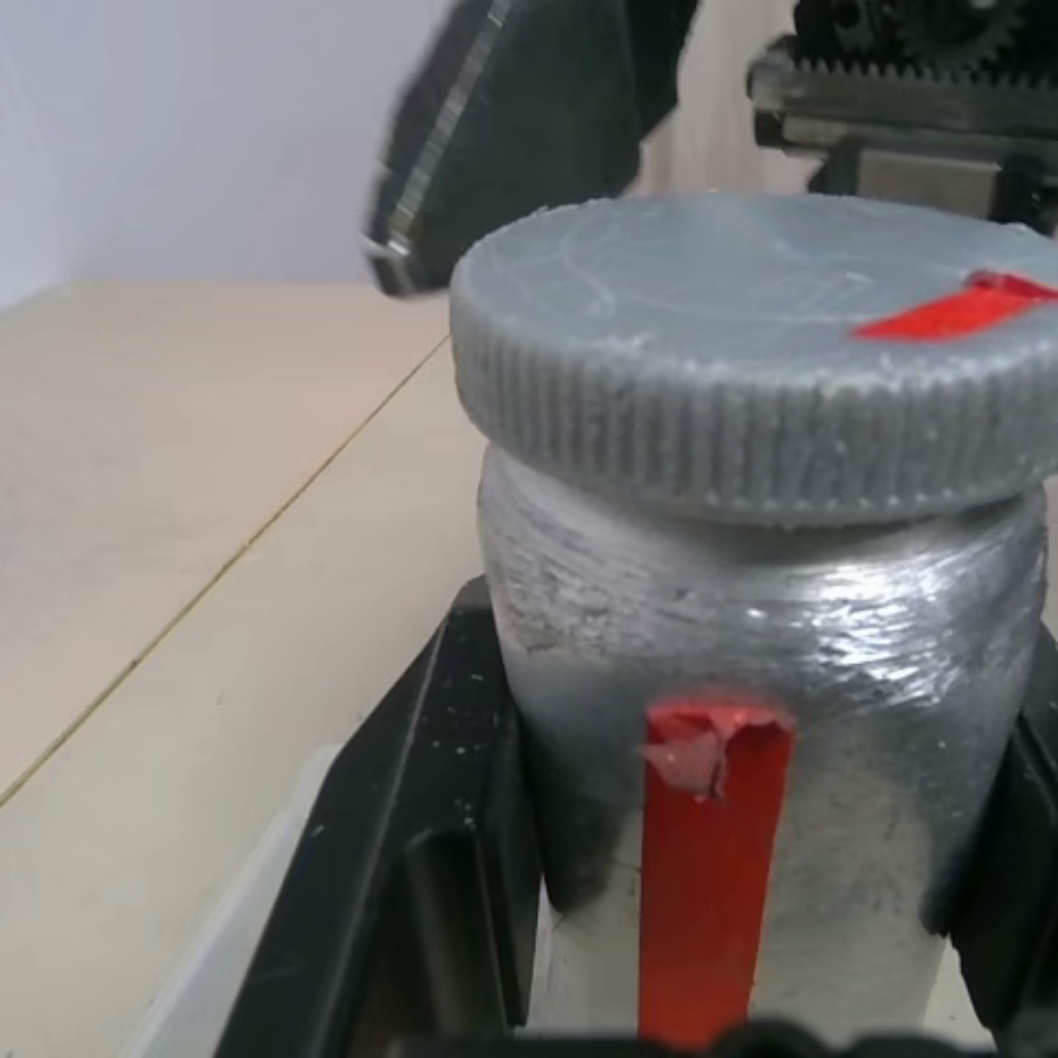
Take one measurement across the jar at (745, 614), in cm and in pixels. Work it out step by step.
Physical size ≈ 3.9 cm
Endpoints: (495, 605), (1037, 626)
Size in pixels = √((1037 - 495)² + (626 - 605)²) = 542 px
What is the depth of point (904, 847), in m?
0.064
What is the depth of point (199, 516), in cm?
39.3
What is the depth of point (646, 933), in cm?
6.7
